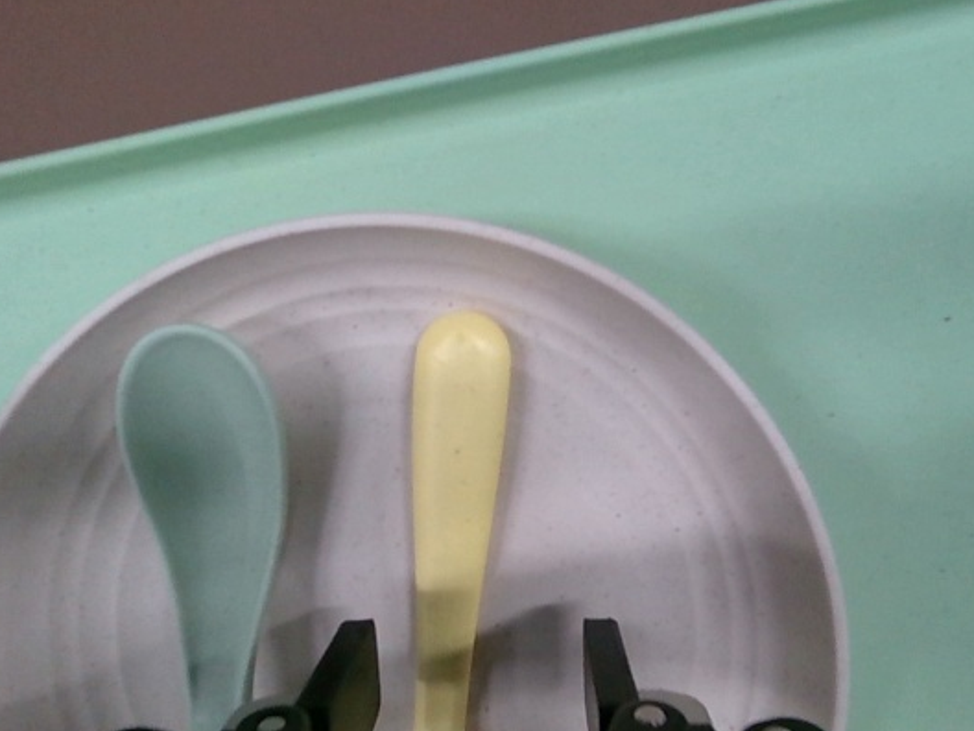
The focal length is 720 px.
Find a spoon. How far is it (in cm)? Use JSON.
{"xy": [200, 429], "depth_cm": 15.6}
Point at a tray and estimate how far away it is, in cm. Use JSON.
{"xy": [856, 178], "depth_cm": 16.9}
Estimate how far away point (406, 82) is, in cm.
16.7
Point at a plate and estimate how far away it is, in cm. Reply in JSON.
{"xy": [659, 512], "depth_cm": 17.1}
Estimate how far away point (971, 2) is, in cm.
16.5
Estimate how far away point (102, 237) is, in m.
0.172
